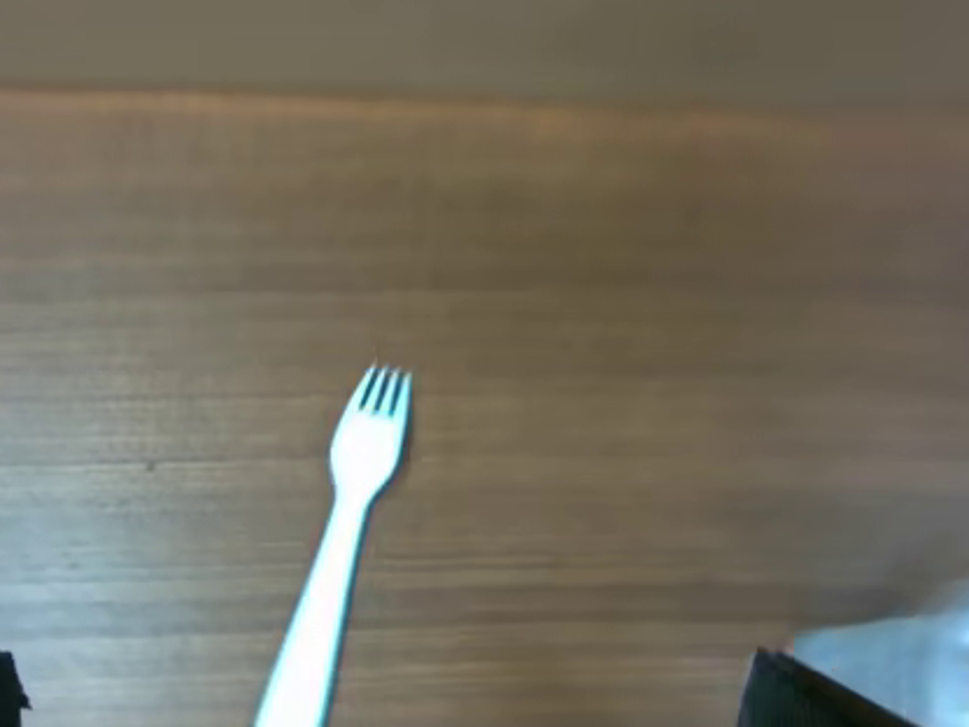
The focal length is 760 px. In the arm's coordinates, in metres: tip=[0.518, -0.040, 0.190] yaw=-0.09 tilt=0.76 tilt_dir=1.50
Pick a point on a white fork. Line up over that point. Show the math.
White fork: pixel (371, 427)
Where the gripper would land: (388, 667)
Gap right in the image ≈ -0.008 m
Gap up in the image ≈ 0.094 m
Image right, in the arm's axes = (cos(yaw), sin(yaw)) = (cos(-0.09), sin(-0.09)) = (0.996, -0.090)
Image up, in the arm's axes = (-sin(yaw), cos(yaw)) = (0.090, 0.996)
Move = gap right × image right + gap up × image up = -0.008 × (0.996, -0.090) + 0.094 × (0.090, 0.996) = (0.000, 0.094) m
New position = tip + move = (0.518, -0.040) + (0.000, 0.094) = (0.518, 0.054) m
Distance to move = √(0.000² + 0.094²) = 0.094 m
Lined up before moving (within 0.02 m)? 0.094 ≥ 0.02, so no
